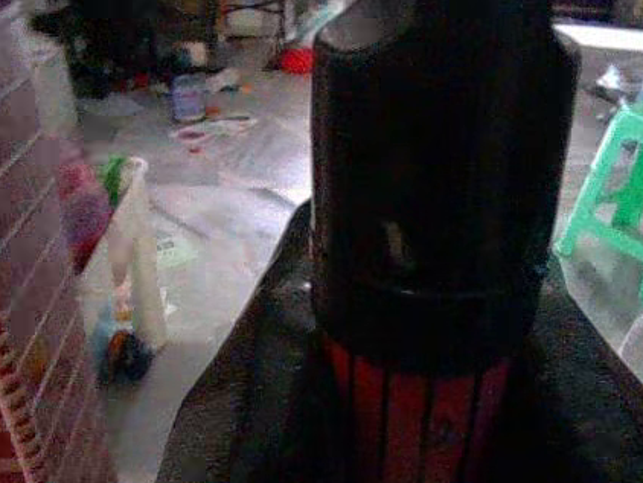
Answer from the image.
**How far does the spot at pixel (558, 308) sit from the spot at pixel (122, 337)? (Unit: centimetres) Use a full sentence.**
Measured point to point, the spot at pixel (122, 337) and the spot at pixel (558, 308) are 119.1 cm apart.

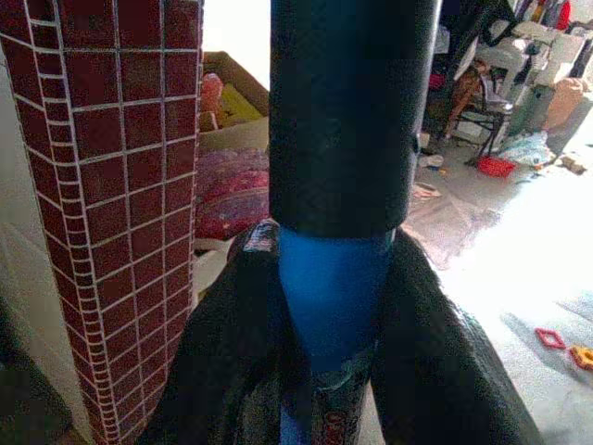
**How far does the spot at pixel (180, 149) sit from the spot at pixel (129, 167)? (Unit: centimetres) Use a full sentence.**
Measured point to point, the spot at pixel (129, 167) and the spot at pixel (180, 149) are 7.3 cm apart.

